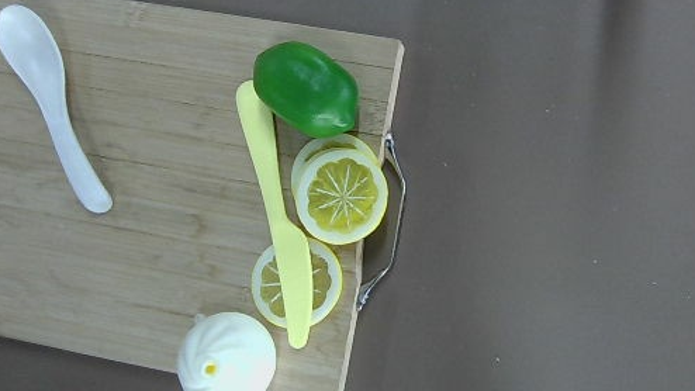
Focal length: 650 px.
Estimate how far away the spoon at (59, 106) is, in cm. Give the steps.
True size ≈ 14.8 cm
Endpoints: (7, 6), (110, 204)
Size in the image = √((110 − 7)² + (204 − 6)²) = 223 px
Distance from the camera = focal length × true size / size in the image = 650 × 14.8 / 223 = 43.1 cm
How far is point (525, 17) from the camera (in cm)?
43.3
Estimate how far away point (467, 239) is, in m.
0.424
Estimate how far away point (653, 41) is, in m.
0.424
